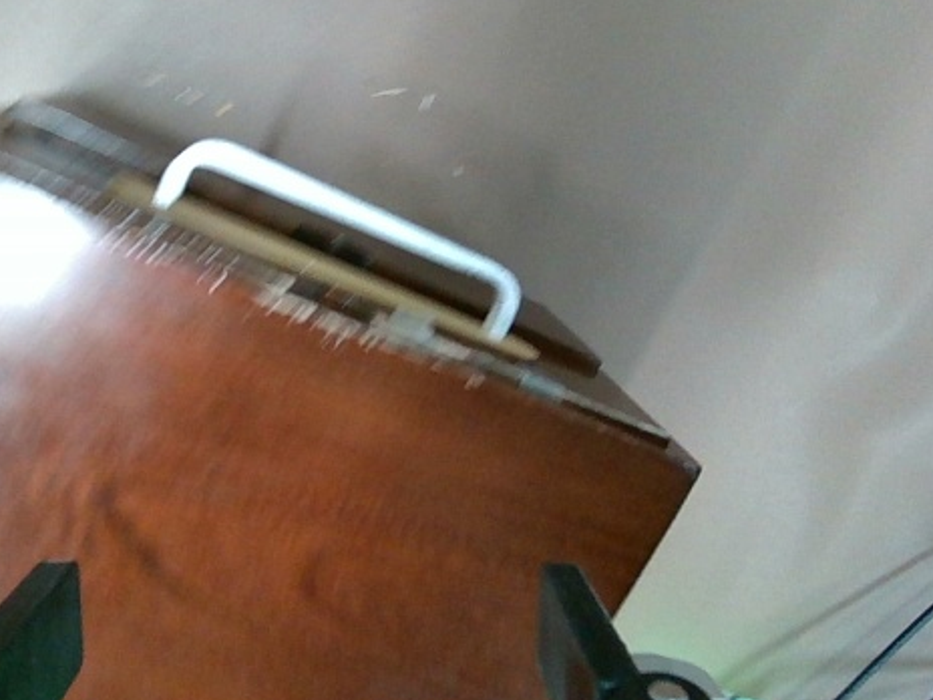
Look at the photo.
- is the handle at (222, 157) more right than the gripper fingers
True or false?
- false
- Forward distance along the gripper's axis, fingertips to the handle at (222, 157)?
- approximately 0.169 m
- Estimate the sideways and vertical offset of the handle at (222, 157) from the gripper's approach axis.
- 0.047 m to the left and 0.102 m up
